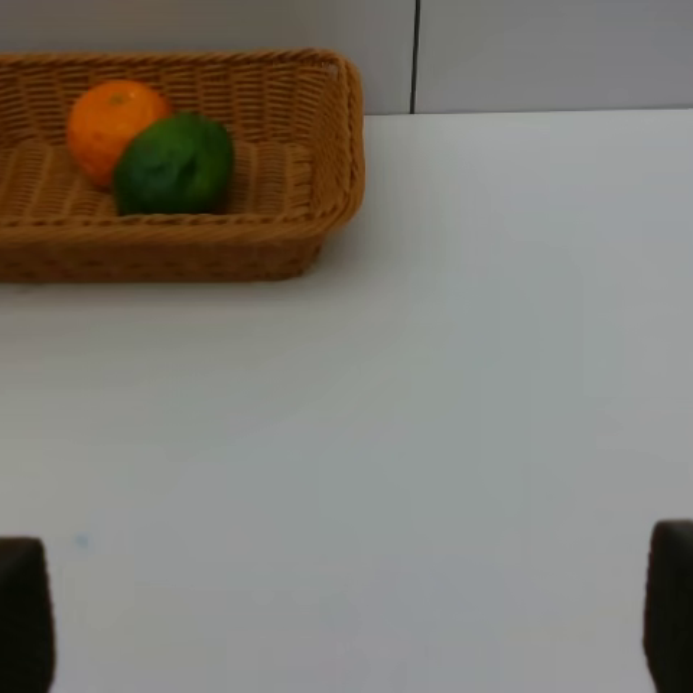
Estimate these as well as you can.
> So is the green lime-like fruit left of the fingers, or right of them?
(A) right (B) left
(B)
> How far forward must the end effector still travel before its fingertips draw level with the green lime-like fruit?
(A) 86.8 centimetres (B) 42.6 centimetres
(B)
